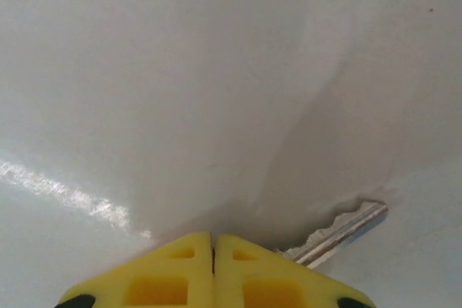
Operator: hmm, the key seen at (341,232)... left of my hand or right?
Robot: Right
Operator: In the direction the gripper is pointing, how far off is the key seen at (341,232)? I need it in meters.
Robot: 0.006 m
